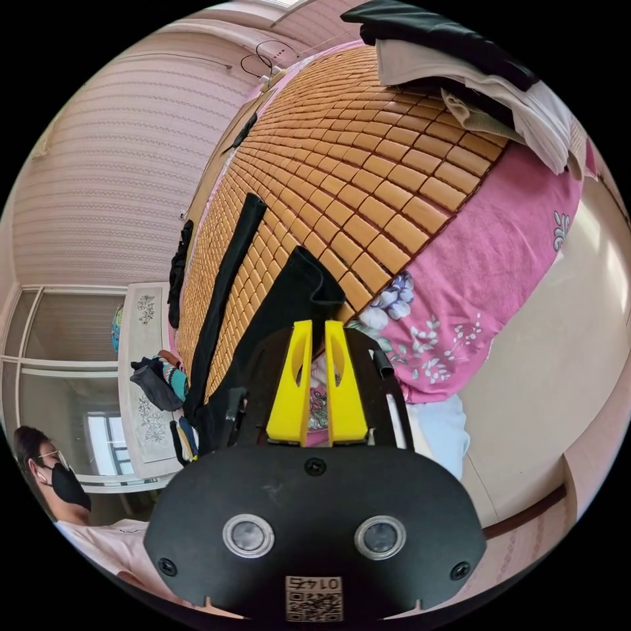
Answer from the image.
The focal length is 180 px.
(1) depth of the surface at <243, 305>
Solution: I'd say 30.3 centimetres.
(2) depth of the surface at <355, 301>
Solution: I'd say 15.9 centimetres.
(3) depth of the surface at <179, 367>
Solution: I'd say 80.1 centimetres.
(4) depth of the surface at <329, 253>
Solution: I'd say 17.7 centimetres.
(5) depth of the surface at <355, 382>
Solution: I'd say 7.6 centimetres.
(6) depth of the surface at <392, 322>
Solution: I'd say 14.0 centimetres.
